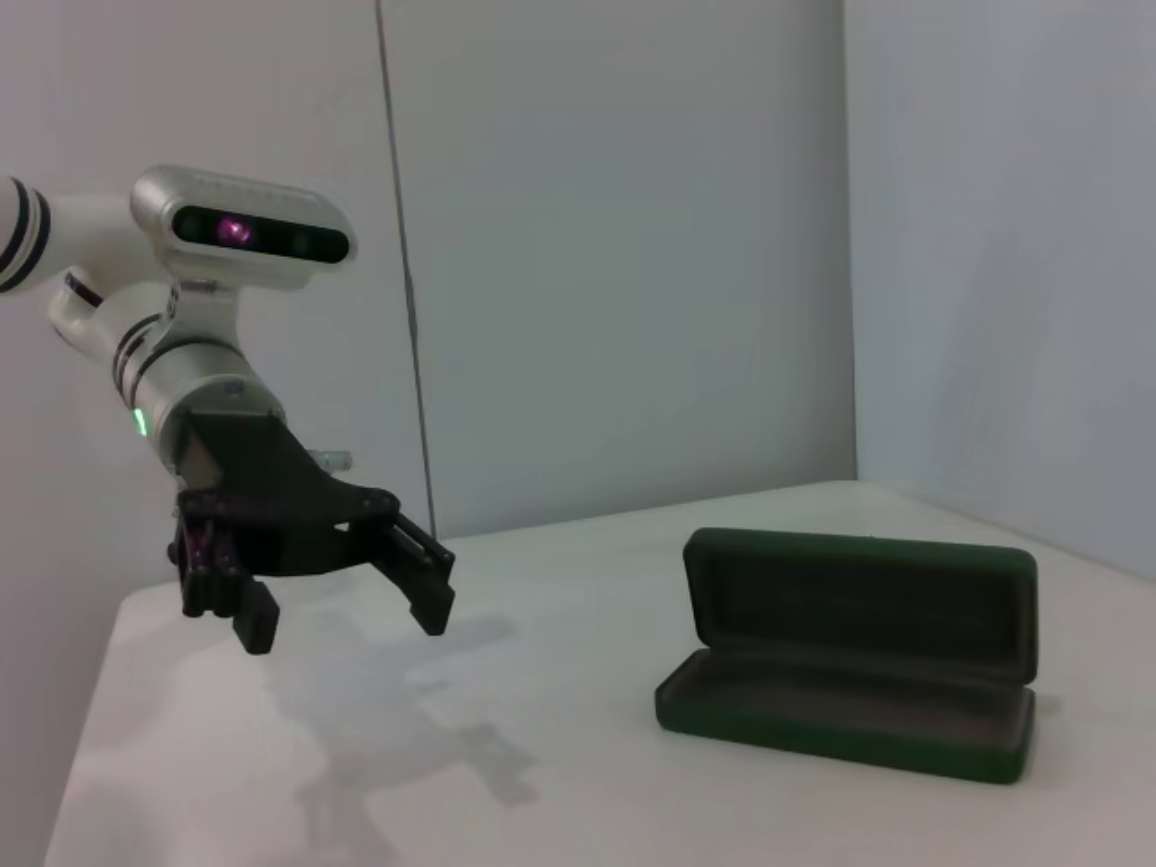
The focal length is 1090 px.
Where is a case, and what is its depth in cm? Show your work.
Location: (849, 660)
Edge pixels: (696, 620), (1035, 670)
Size in the image = √((1035 − 696)² + (670 − 620)²) = 343 px
Actual size ≈ 16.2 cm
Distance = focal length × actual size / size in the image = 1090 × 16.2 / 343 = 51.5 cm
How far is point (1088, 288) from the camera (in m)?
0.668
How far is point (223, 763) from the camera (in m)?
0.495
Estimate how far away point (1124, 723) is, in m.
0.487
